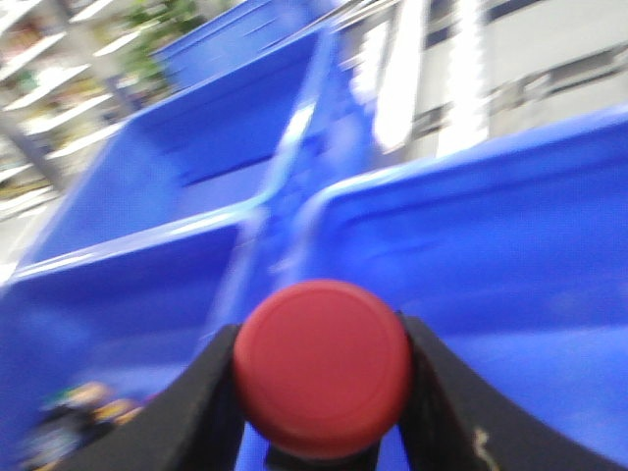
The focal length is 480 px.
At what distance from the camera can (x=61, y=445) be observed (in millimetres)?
513

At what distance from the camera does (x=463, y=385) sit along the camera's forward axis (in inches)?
3.26

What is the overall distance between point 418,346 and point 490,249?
1.018 feet

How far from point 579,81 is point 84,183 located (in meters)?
0.710

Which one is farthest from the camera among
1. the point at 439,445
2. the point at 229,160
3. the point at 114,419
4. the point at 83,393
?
the point at 229,160

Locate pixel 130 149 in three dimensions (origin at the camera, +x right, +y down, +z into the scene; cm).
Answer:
(-32.1, -13.0, 83.2)

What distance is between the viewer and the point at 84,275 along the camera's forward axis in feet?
1.869

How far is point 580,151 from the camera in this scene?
30.2cm

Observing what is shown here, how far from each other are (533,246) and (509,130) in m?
0.273

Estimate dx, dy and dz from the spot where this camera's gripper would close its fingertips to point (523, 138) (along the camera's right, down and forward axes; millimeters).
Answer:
(132, -87, 194)

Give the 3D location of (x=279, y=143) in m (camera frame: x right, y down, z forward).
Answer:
(-0.062, -0.131, 0.774)

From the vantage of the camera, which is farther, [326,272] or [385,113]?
[385,113]

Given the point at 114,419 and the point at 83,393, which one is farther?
the point at 83,393

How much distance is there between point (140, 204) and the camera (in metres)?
0.832

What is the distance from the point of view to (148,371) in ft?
1.891

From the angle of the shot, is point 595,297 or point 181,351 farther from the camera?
point 181,351

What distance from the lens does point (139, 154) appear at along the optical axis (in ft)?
2.772

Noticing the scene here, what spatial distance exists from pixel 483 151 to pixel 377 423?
0.883 feet

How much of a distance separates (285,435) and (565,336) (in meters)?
0.350

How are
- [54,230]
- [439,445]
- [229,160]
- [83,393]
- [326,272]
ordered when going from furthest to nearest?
[229,160]
[54,230]
[83,393]
[326,272]
[439,445]

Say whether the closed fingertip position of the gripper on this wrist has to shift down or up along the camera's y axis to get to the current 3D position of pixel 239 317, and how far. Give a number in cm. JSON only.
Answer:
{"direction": "down", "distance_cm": 3.8}

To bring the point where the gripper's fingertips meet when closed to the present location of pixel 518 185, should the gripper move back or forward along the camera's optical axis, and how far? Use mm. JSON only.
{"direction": "forward", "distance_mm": 214}

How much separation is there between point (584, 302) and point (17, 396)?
2.150 feet

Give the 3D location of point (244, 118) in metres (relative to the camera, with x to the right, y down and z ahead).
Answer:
(-0.113, -0.166, 0.746)

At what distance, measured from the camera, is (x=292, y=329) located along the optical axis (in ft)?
0.320

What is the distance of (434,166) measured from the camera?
1.112ft

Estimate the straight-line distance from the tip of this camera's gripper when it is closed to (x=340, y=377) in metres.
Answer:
0.025
